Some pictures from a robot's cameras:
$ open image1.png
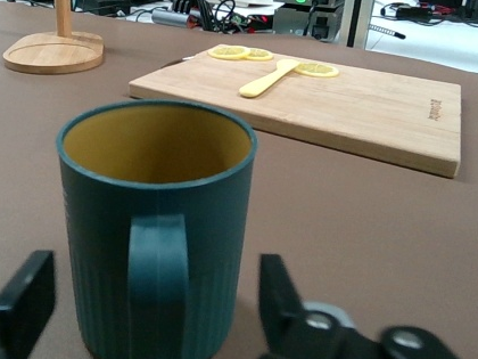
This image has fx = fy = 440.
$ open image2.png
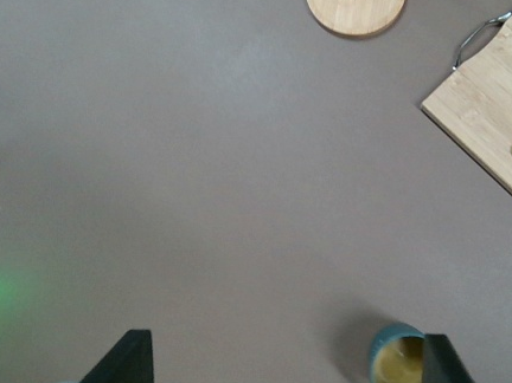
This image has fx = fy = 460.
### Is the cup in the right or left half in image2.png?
right

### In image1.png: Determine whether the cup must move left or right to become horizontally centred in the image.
right

